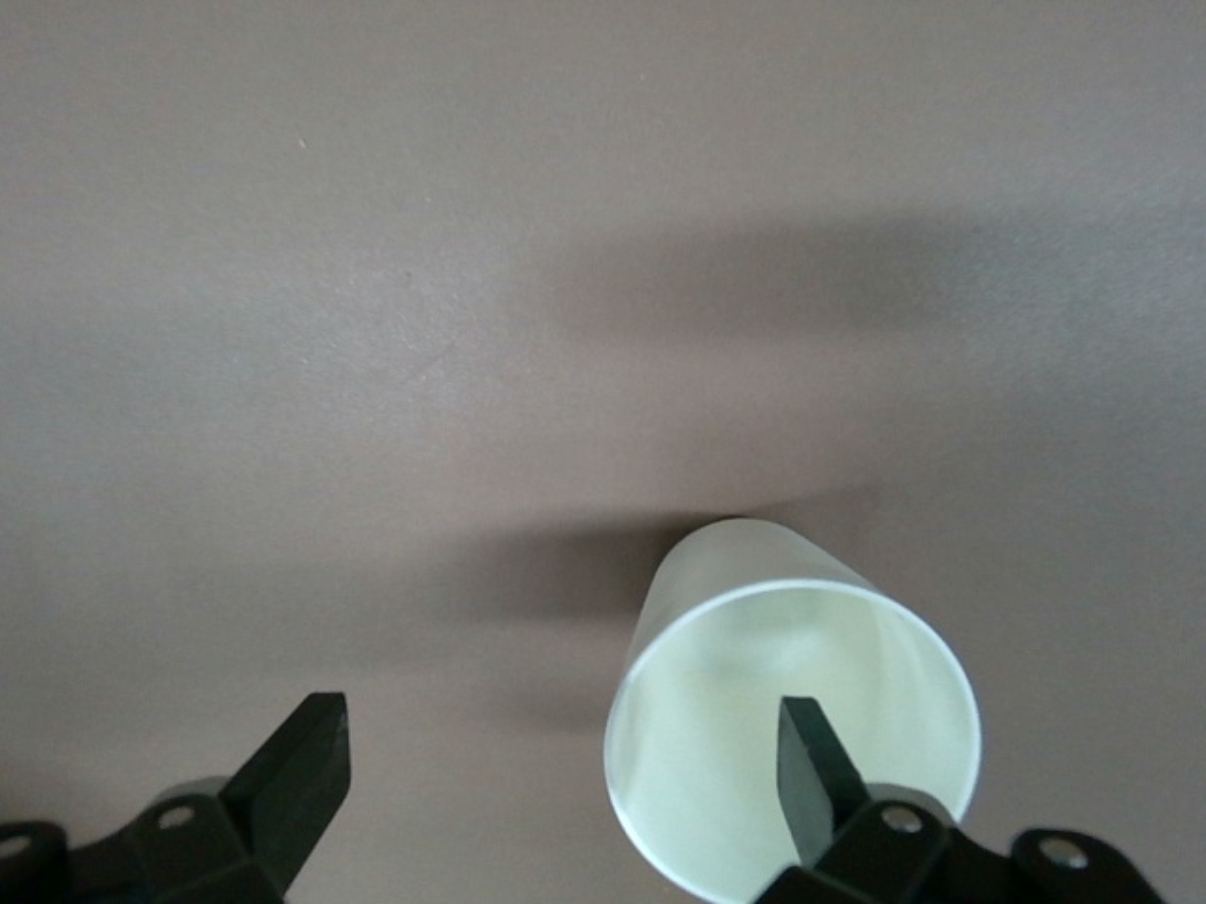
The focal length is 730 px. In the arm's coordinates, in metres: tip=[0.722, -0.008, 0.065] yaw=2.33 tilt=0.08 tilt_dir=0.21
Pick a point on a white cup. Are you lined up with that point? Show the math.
White cup: pixel (756, 620)
Spot straight below the gripper: (586, 619)
Offset right in the image ≈ 0.053 m
Offset up in the image ≈ 0.001 m
Image right, in the arm's axes = (cos(yaw), sin(yaw)) = (cos(2.33), sin(2.33)) = (-0.688, 0.725)
Image up, in the arm's axes = (-sin(yaw), cos(yaw)) = (-0.725, -0.688)
Move = offset right × image right + offset up × image up = 0.053 × (-0.688, 0.725) + 0.001 × (-0.725, -0.688) = (-0.037, 0.038) m
New position = tip + move = (0.722, -0.008) + (-0.037, 0.038) = (0.685, 0.030) m
Distance to move = √((-0.037)² + 0.038²) = 0.053 m
Lined up (within 0.02 m)? 0.053 ≥ 0.02, so no
